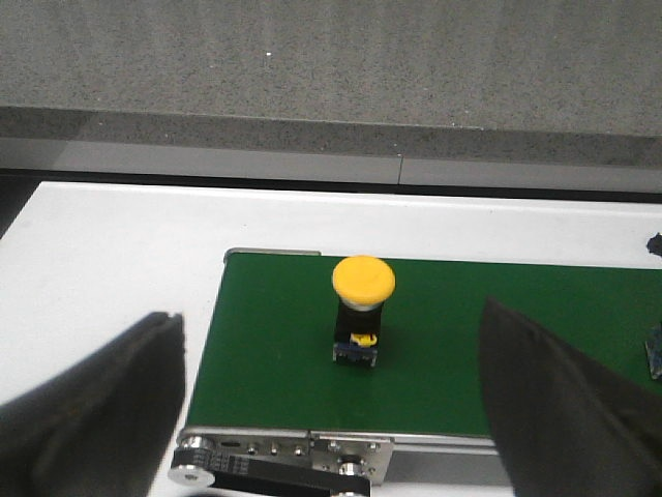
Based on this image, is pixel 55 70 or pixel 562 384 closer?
pixel 562 384

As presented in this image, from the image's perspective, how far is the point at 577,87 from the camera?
59.1cm

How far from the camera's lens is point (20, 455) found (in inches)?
2.41

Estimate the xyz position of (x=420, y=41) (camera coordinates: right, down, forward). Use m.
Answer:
(0.117, -0.243, 0.675)

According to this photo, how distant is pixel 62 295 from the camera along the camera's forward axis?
1.522 ft

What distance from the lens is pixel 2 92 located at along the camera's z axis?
21.30 inches

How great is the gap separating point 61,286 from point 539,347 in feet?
1.569

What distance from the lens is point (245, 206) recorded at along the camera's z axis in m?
0.564

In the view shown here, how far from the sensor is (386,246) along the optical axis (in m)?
0.524

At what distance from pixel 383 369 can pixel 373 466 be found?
6.0 cm

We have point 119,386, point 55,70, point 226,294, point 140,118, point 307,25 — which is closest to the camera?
point 119,386

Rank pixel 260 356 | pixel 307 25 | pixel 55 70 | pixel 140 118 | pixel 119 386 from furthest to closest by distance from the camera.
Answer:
pixel 307 25 > pixel 55 70 > pixel 140 118 > pixel 260 356 > pixel 119 386

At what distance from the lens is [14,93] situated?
540mm

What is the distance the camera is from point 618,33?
28.19 inches

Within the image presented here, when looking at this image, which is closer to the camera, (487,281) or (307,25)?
(487,281)

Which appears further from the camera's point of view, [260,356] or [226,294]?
[226,294]

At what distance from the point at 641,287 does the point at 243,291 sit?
0.313 metres

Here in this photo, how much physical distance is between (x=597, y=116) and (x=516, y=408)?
1.750 feet

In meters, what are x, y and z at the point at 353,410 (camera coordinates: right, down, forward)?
(0.013, 0.117, 0.322)

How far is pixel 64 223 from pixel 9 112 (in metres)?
0.126

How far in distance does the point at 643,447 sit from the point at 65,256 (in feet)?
1.734

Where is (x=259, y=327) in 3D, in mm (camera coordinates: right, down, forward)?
(-53, 74, 367)

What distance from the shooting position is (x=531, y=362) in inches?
3.63
